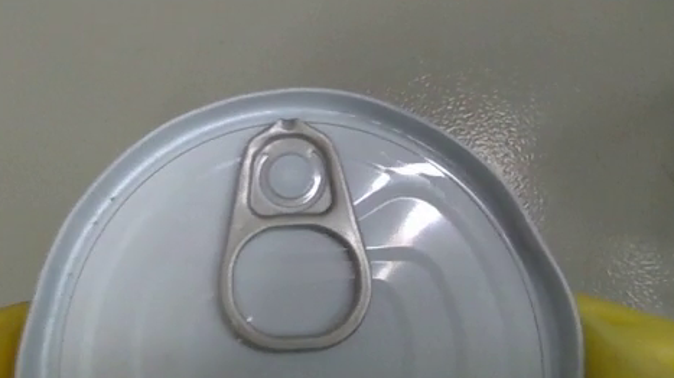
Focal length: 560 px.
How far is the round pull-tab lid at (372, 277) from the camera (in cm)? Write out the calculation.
True size: about 7.1 cm
Opposite edges: (42, 277), (560, 277)
Size in pixels = 560 - 42 = 518 px
Distance from the camera = focal length * true size / size in pixels = 560 * 7.1 / 518 = 7.7 cm
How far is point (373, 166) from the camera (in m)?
0.084
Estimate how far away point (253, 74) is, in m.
0.156
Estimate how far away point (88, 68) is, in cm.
15.9
